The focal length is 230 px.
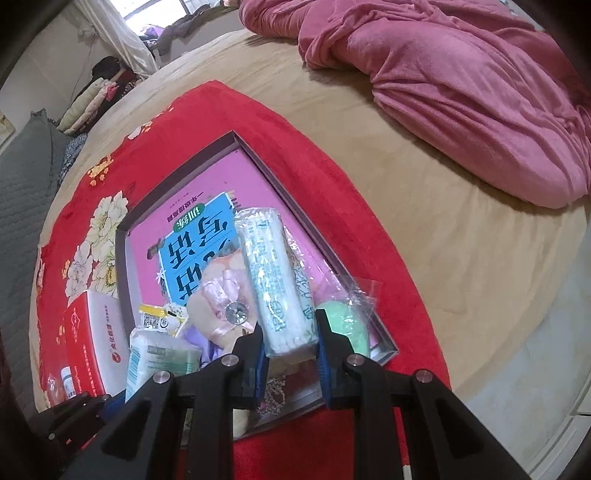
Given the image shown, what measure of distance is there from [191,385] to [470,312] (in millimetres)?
210

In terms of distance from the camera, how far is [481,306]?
5.86 inches

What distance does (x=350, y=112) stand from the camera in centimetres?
27.1

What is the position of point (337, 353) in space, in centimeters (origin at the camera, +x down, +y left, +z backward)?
(3.7, -1.7, -8.2)

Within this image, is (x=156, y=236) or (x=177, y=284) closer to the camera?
(x=177, y=284)

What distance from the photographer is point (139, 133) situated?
409 millimetres

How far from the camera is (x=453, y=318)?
15.3 centimetres

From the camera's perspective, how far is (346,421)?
0.448ft

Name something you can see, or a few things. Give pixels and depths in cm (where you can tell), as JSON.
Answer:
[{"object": "tan bed", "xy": [424, 206], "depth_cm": 19.3}, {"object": "pink quilt", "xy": [461, 81]}]

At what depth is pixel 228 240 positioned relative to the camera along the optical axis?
224mm

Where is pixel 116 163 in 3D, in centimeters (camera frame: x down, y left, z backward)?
(-23.4, 43.9, -39.8)

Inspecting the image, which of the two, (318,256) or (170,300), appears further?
(170,300)

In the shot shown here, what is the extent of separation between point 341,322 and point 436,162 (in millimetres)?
221

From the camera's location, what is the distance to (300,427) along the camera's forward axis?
144 mm

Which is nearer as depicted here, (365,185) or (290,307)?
(290,307)

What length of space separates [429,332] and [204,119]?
1.537 ft

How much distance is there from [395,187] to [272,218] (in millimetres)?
160

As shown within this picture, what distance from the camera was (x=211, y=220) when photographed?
0.242 meters
